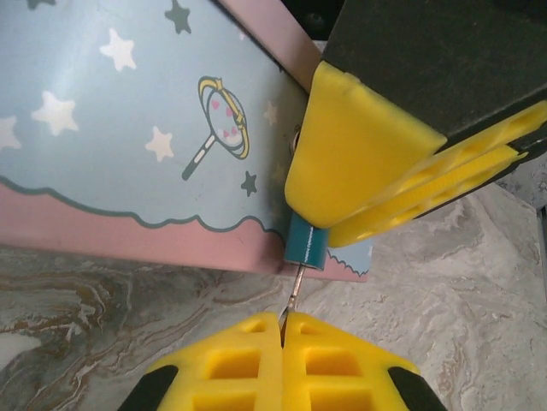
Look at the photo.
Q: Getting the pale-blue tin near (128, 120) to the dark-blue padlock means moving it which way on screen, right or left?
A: right
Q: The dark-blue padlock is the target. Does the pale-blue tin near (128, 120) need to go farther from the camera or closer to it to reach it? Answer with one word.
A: farther
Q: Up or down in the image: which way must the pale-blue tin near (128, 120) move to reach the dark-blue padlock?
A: down
